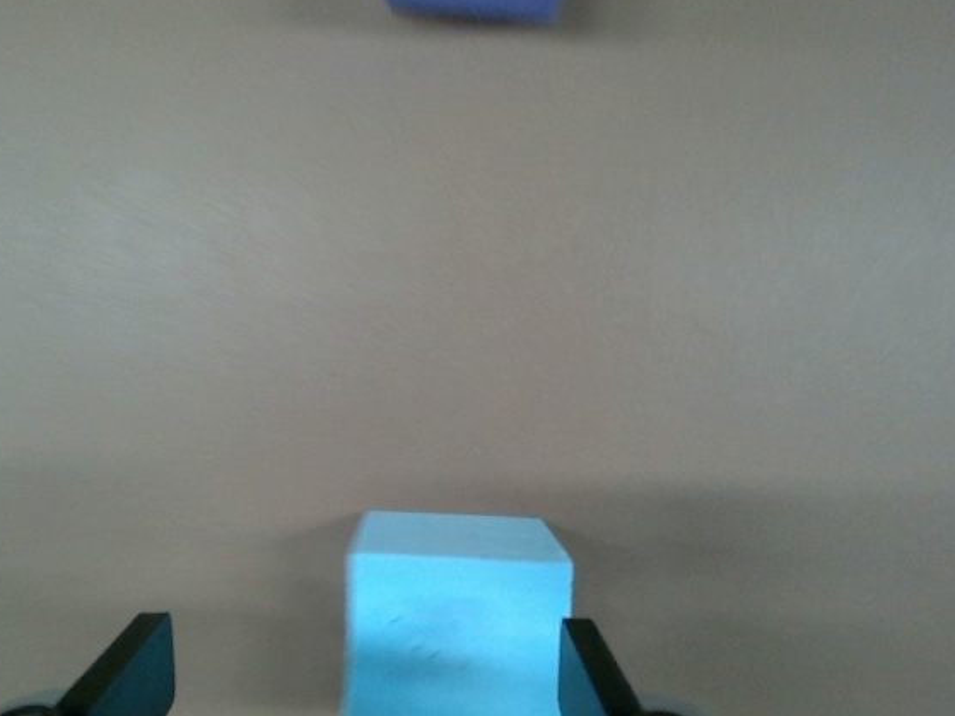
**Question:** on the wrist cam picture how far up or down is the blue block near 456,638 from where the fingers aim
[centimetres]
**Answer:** Down: 0.4 cm

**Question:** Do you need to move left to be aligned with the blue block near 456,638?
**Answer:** No

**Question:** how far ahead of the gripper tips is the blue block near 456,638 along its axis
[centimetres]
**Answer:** 0.5 cm

